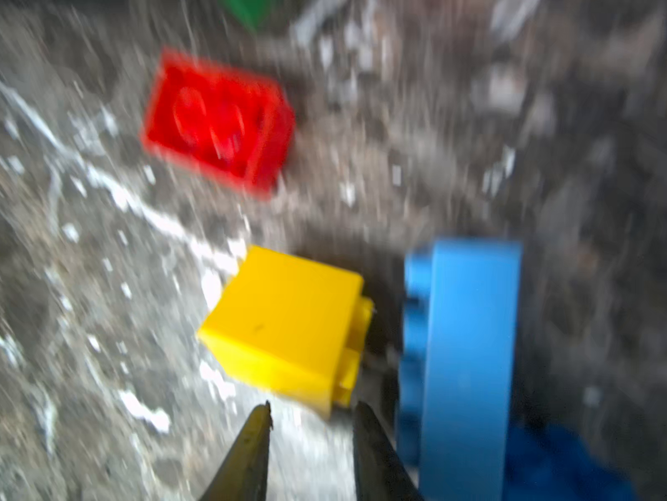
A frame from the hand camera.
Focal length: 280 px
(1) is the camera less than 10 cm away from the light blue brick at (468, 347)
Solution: yes
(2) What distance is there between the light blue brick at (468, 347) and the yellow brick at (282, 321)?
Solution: 4.8 cm
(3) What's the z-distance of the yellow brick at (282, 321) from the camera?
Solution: 7.5 cm
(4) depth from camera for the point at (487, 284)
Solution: 7.3 cm
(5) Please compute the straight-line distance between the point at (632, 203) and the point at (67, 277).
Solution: 23.6 cm
